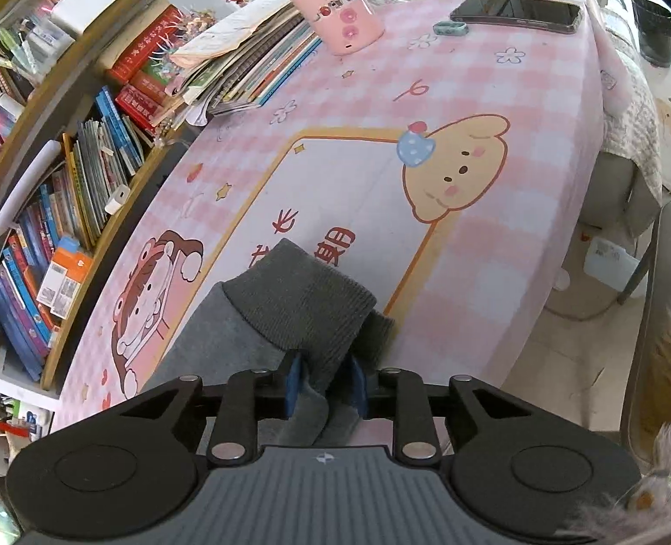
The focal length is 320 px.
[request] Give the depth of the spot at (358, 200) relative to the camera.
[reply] 9.1 inches
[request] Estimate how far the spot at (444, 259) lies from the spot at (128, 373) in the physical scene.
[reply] 14.1 inches
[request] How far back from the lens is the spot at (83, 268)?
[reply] 19.2 inches
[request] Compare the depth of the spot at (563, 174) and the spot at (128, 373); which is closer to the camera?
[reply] the spot at (563, 174)
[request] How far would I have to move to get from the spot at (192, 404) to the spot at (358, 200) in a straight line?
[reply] 7.3 inches
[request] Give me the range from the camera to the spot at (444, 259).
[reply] 6.9 inches
